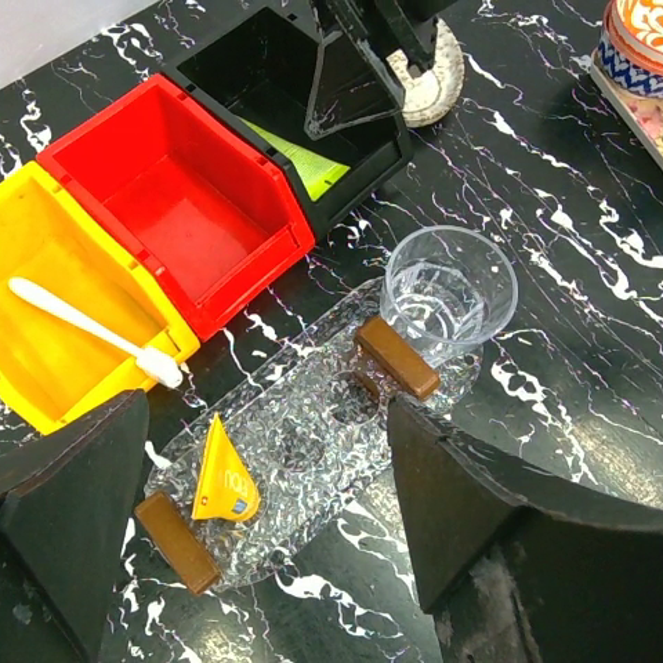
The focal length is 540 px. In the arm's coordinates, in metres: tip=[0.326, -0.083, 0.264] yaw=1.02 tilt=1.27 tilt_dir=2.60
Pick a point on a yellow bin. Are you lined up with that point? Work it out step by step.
Yellow bin: at (50, 369)
Where the gripper would land if it went straight down: (274, 492)
Gap right in the picture ~ -0.175 m
Gap up in the picture ~ 0.098 m
Picture right, in the arm's axes = (cos(yaw), sin(yaw)) = (cos(1.02), sin(1.02)) = (0.523, 0.852)
Picture up, in the arm's axes = (-sin(yaw), cos(yaw)) = (-0.852, 0.523)
Move = gap right * picture right + gap up * picture up = -0.175 * (0.523, 0.852) + 0.098 * (-0.852, 0.523) = (-0.175, -0.098) m
Target = tip + move = (0.326, -0.083) + (-0.175, -0.098) = (0.151, -0.181) m
Distance to move = sqrt((-0.175)**2 + (-0.098)**2) = 0.201 m
Lined up (within 0.02 m)? 0.201 >= 0.02, so no
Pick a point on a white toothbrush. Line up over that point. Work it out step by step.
White toothbrush: at (154, 362)
Where the gripper would land if it went straight down: (274, 492)
Gap right in the picture ~ -0.081 m
Gap up in the picture ~ 0.084 m
Picture right, in the arm's axes = (cos(yaw), sin(yaw)) = (cos(1.02), sin(1.02)) = (0.523, 0.852)
Picture up, in the arm's axes = (-sin(yaw), cos(yaw)) = (-0.852, 0.523)
Move = gap right * picture right + gap up * picture up = -0.081 * (0.523, 0.852) + 0.084 * (-0.852, 0.523) = (-0.114, -0.025) m
Target = tip + move = (0.326, -0.083) + (-0.114, -0.025) = (0.212, -0.108) m
Distance to move = sqrt((-0.114)**2 + (-0.025)**2) = 0.117 m
Already lined up (within 0.02 m)? 0.117 >= 0.02, so no
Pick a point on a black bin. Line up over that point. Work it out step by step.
Black bin: at (252, 72)
Where the gripper would land if it went straight down: (274, 492)
Gap right in the picture ~ -0.024 m
Gap up in the picture ~ 0.382 m
Picture right, in the arm's axes = (cos(yaw), sin(yaw)) = (cos(1.02), sin(1.02)) = (0.523, 0.852)
Picture up, in the arm's axes = (-sin(yaw), cos(yaw)) = (-0.852, 0.523)
Move = gap right * picture right + gap up * picture up = -0.024 * (0.523, 0.852) + 0.382 * (-0.852, 0.523) = (-0.338, 0.179) m
Target = tip + move = (0.326, -0.083) + (-0.338, 0.179) = (-0.012, 0.096) m
Distance to move = sqrt((-0.338)**2 + 0.179**2) = 0.382 m
Already lined up (within 0.02 m)? 0.382 >= 0.02, so no
